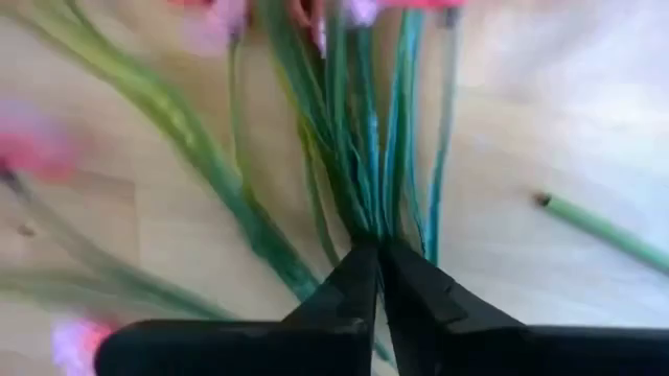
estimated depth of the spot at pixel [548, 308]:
121 mm
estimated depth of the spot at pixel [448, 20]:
88 mm
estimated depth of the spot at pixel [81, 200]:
122 mm
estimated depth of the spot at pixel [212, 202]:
118 mm
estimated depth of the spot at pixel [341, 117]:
104 mm
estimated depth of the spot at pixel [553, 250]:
111 mm
